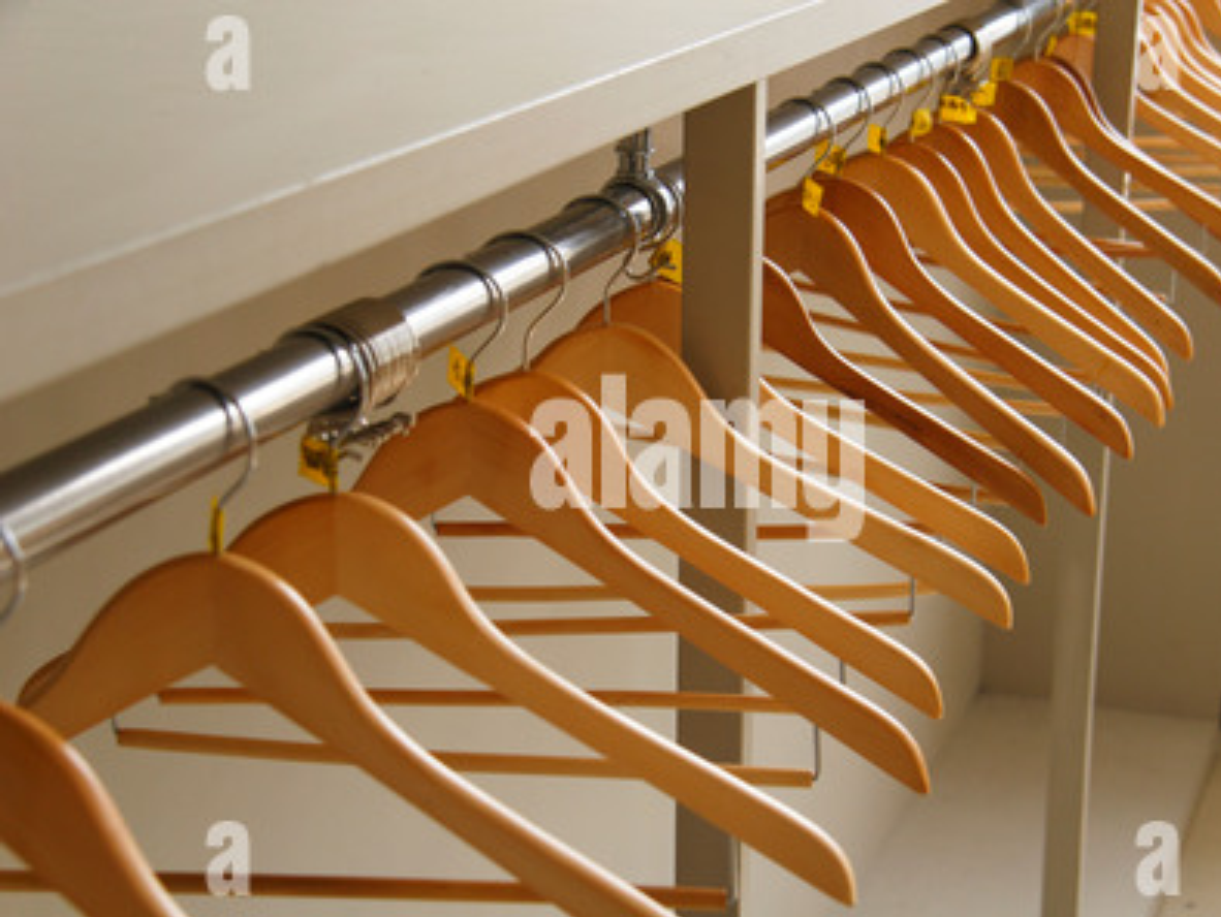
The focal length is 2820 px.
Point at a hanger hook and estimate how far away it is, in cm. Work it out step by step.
Pixel: (246, 466)
Opposite edges: (221, 552), (227, 391)
Size in the image = sqrt((227 - 221)^2 + (552 - 391)^2) = 161 px
True size ≈ 7.9 cm
Depth = focal length * true size / size in the image = 2820 * 7.9 / 161 = 138.4 cm
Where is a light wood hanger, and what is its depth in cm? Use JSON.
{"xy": [308, 698], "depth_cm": 132.7}
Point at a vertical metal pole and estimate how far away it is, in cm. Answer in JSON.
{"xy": [720, 379], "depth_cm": 178.6}
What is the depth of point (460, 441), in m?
1.57
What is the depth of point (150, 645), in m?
1.36
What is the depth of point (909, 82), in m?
2.27
